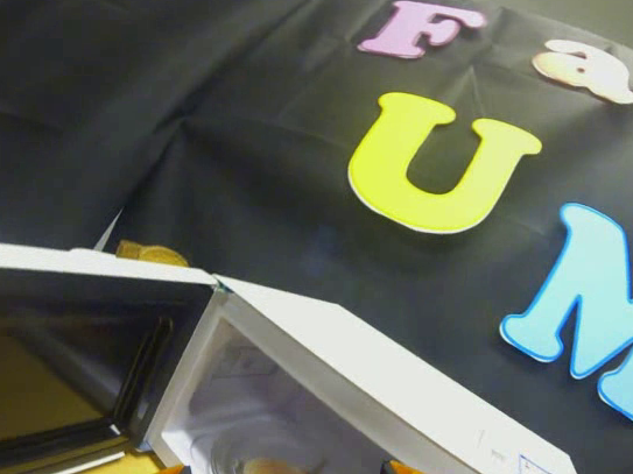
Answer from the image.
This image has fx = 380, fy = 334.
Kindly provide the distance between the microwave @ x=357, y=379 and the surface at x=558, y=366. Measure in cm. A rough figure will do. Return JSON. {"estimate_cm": 43}
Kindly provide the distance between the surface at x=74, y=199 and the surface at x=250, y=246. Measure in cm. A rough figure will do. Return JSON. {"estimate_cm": 52}
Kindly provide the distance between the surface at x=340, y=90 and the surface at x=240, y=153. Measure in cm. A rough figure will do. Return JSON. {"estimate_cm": 30}
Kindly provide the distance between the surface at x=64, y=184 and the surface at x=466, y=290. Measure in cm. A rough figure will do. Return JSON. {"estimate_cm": 101}
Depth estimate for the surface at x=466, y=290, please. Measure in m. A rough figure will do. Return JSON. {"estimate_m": 0.58}
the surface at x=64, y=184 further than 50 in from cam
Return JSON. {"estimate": false}
